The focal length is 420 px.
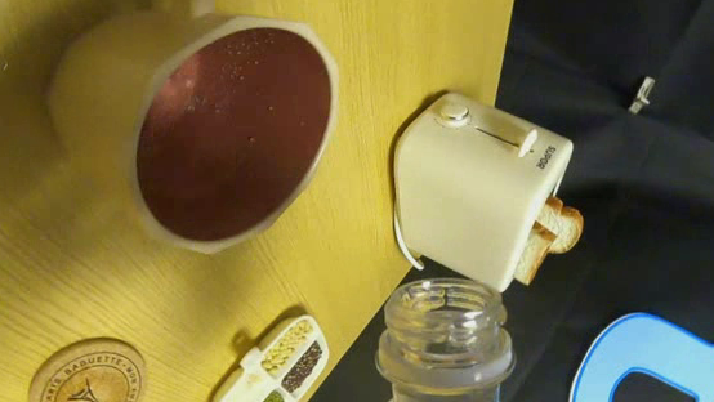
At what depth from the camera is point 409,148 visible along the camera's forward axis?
1.302 ft

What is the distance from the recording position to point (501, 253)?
16.01 inches

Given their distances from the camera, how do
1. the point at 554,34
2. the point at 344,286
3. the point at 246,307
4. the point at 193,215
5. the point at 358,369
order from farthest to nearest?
the point at 554,34
the point at 358,369
the point at 344,286
the point at 246,307
the point at 193,215

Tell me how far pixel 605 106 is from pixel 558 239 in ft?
1.945

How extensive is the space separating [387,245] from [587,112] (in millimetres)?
647

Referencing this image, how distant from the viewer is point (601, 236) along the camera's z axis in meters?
0.670

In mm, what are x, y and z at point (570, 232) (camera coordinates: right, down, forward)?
(244, 36, 441)

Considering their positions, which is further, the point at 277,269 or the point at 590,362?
the point at 590,362

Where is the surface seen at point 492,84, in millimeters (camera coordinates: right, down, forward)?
(187, -202, 576)

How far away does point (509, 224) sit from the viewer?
0.370 m

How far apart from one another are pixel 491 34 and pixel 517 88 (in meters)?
0.477

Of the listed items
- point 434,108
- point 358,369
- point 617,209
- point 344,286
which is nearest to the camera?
point 434,108

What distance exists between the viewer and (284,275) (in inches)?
14.88

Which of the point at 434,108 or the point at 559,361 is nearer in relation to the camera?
the point at 434,108

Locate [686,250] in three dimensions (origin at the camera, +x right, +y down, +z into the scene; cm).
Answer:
(62.6, 8.7, 62.8)

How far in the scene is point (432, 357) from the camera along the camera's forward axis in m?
0.088

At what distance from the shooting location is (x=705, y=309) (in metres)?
0.542

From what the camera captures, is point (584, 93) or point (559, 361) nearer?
point (559, 361)

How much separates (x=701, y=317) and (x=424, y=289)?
0.756 m

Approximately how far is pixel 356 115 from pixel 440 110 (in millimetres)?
98

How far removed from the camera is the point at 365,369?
57.0 centimetres

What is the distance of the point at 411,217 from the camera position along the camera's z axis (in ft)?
1.534

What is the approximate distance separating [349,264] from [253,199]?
13.51 inches
